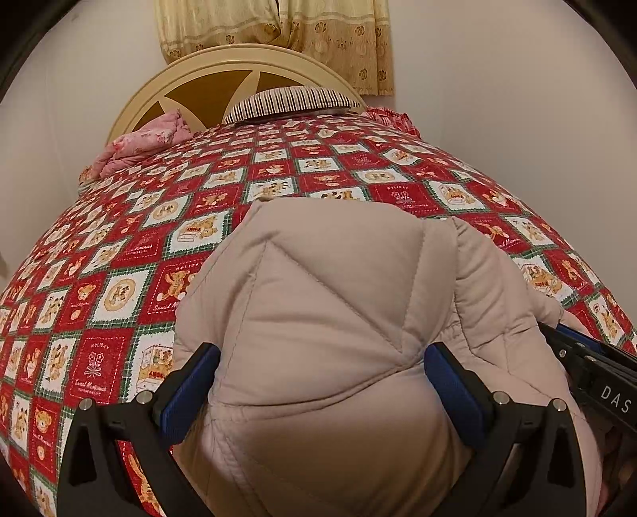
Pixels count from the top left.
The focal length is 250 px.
closer to camera (point (397, 391) vs point (262, 243)) = point (397, 391)
distance camera to point (426, 179) = 369 millimeters
camera-nearest of point (528, 271) and point (292, 388) = point (292, 388)
